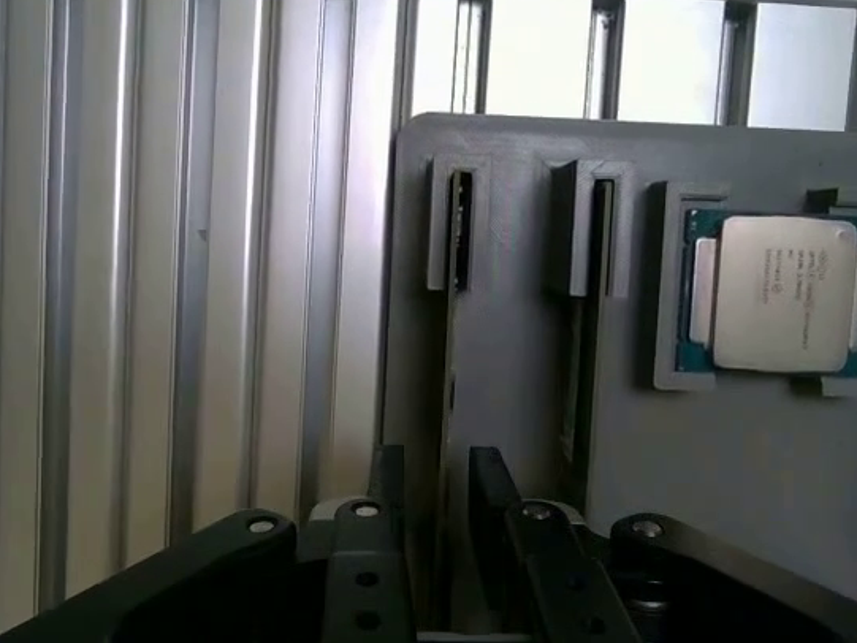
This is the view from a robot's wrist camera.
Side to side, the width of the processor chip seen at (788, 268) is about 3.8 cm.
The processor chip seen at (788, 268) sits 16.7 cm from the camera.
